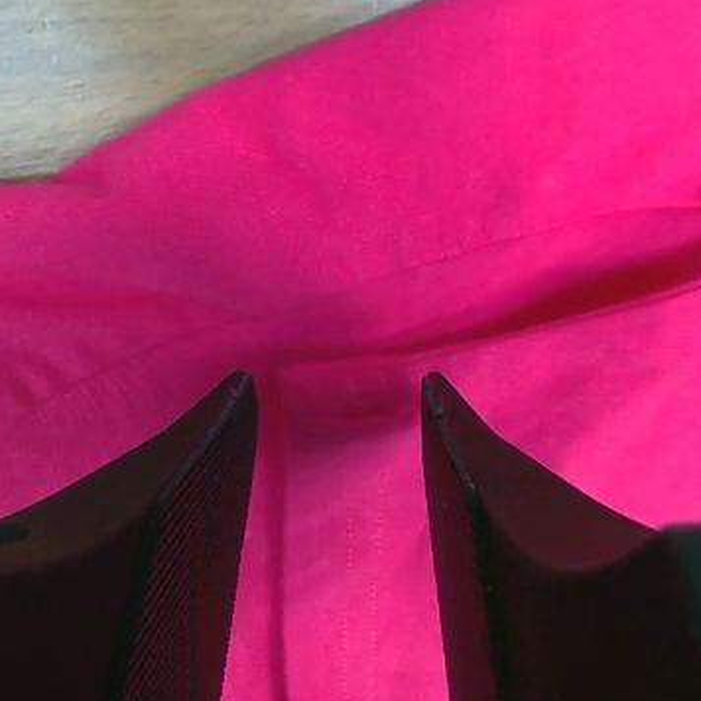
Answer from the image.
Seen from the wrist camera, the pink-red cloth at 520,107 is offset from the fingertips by 0.037 m right.
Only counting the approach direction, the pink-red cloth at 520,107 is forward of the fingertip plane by 0.047 m.
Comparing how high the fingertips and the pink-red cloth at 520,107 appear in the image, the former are lower.
